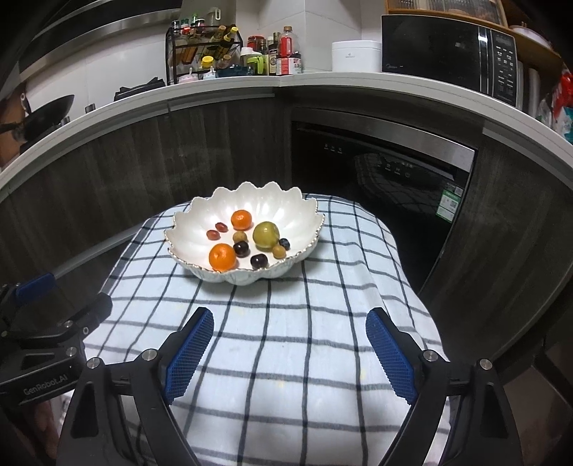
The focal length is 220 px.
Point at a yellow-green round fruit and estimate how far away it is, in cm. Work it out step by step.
Position in the image: (265, 233)
Edges: (266, 221), (266, 249)
Size in the image = 249 - 221 = 28 px
True size: about 4.8 cm
Distance = focal length * true size / size in the image = 220 * 4.8 / 28 = 37.7 cm
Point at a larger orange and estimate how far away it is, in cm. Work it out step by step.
Position in the image: (221, 254)
Edges: (208, 257), (236, 257)
Size in the image = 236 - 208 = 28 px
True size: about 4.5 cm
Distance = focal length * true size / size in the image = 220 * 4.5 / 28 = 35.4 cm
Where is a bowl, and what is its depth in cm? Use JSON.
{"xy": [297, 217], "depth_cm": 44.4}
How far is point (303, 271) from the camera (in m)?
0.364
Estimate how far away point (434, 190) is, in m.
0.405
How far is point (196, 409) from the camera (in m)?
0.182
